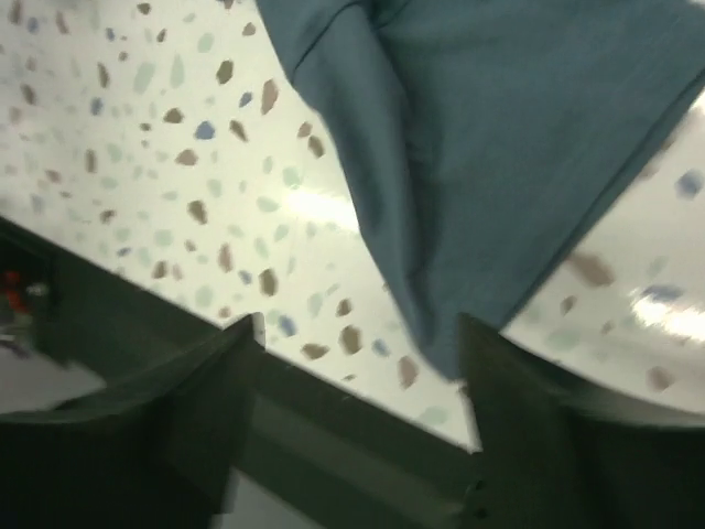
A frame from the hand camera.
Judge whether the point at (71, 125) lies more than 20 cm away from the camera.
Yep

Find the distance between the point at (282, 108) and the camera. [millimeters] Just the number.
263

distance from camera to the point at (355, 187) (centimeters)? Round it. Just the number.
24

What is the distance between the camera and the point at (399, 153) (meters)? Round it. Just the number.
0.22

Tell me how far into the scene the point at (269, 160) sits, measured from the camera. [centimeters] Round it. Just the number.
28

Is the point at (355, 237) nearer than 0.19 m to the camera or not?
Nope

